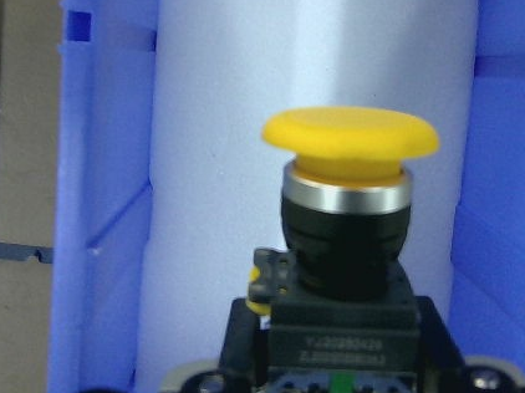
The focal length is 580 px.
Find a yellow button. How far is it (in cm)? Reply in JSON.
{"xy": [342, 143], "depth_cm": 13.0}
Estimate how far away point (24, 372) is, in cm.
35.5
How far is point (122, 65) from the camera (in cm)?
24.5
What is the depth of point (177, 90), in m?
0.315
